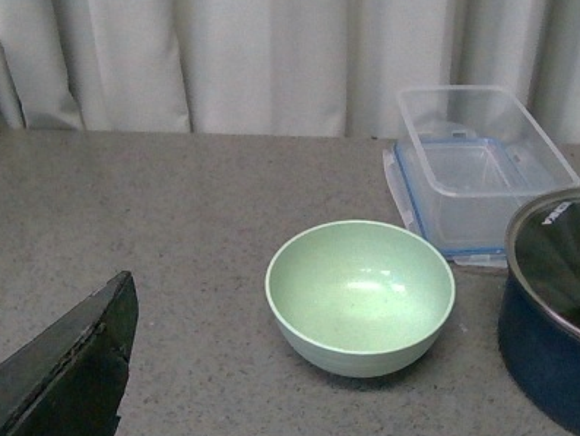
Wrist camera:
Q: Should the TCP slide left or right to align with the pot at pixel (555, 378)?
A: right
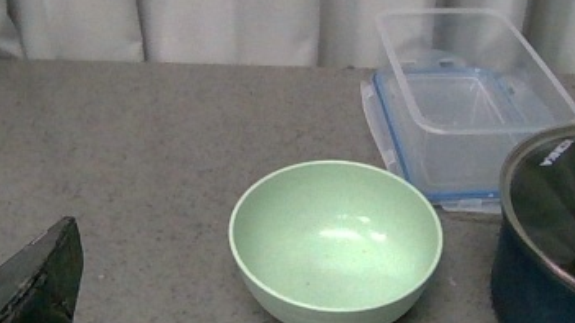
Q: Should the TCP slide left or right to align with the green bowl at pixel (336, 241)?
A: right
